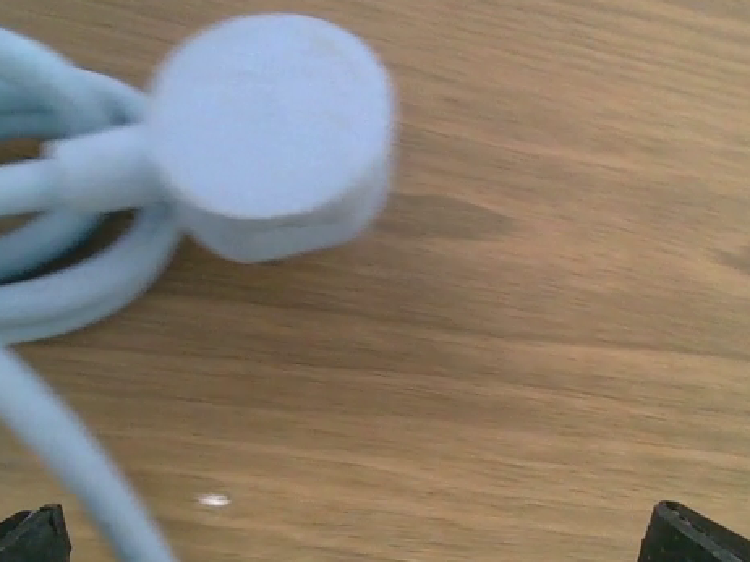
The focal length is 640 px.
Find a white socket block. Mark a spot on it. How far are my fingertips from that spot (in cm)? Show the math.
Where the fingertips would meet: at (350, 547), depth ≈ 9.5 cm
White socket block: at (271, 125), depth ≈ 8.5 cm
Ahead = object depth - fingertip depth = 8.5 - 9.5 = -1.0 cm
Right of the fingertips ≈ -1.1 cm
Down from the fingertips ≈ -6.0 cm
Total distance = sqrt(ahead^2 + right^2 + down^2) = sqrt((-1.0)^2 + (-1.1)^2 + (-6.0)^2) = 6.2 cm
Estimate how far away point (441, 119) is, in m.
0.131
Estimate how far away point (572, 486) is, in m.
0.130
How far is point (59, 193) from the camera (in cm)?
9.5
